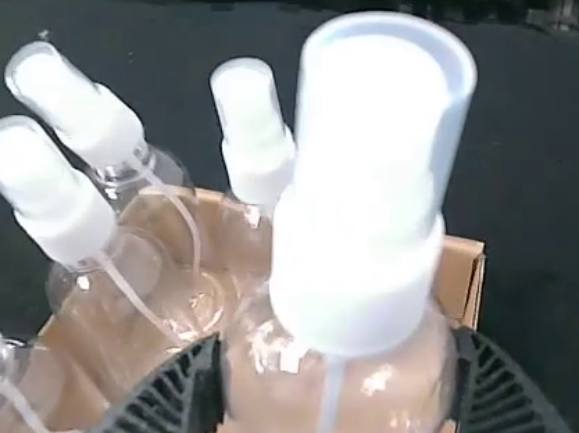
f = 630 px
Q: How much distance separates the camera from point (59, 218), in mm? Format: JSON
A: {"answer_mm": 172}
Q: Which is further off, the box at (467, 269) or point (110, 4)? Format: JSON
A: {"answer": "point (110, 4)"}
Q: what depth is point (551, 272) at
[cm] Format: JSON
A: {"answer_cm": 27.5}
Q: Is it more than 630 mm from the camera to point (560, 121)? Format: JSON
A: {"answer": false}
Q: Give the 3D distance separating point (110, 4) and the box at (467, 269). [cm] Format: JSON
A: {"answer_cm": 31.6}
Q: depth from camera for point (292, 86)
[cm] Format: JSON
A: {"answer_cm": 36.7}
